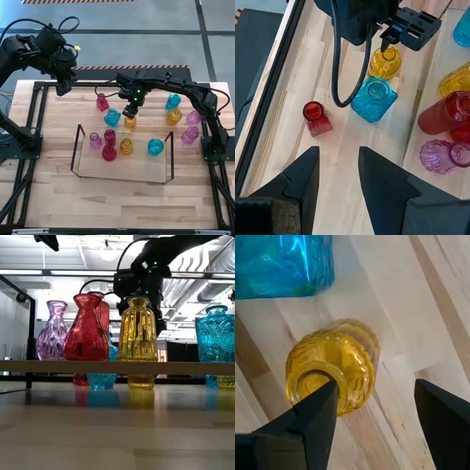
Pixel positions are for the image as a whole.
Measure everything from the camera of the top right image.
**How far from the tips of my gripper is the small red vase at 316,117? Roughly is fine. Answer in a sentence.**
The Euclidean distance from the gripper fingertips to the small red vase at 316,117 is 26 centimeters.

